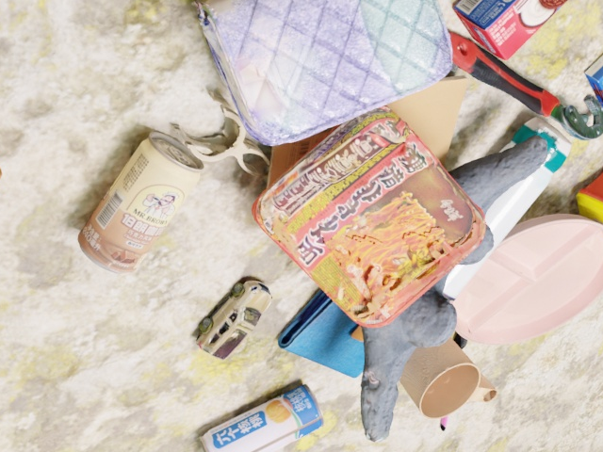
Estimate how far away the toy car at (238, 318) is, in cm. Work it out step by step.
Edges: (265, 284), (204, 351)
Actual span parallel to the image plane: about 9.3 cm
Span in the image = sqrt((265 - 204)^2 + (351 - 284)^2) = 91 px
Focal length: about 860 px
Depth = focal length * actual span / span in the image = 860 * 9.3 / 91 = 87.9 cm
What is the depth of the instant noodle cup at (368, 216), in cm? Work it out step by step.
Edges: (312, 150), (432, 287)
Actual span parallel to the image plane: about 17.5 cm
Span in the image = sqrt((432 - 312)^2 + (287 - 150)^2) = 182 px
Depth = focal length * actual span / span in the image = 860 * 17.5 / 182 = 82.7 cm
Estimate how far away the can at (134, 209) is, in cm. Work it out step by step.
Edges: (182, 142), (98, 264)
Actual span parallel to the image plane: about 12.8 cm
Span in the image = sqrt((182 - 98)^2 + (264 - 142)^2) = 148 px
Depth = focal length * actual span / span in the image = 860 * 12.8 / 148 = 74.4 cm
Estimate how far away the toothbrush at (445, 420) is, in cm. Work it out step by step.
Edges: (460, 336), (445, 430)
Actual span parallel to the image plane: about 12.8 cm
Span in the image = sqrt((460 - 445)^2 + (430 - 336)^2) = 95 px
Depth = focal length * actual span / span in the image = 860 * 12.8 / 95 = 115.9 cm
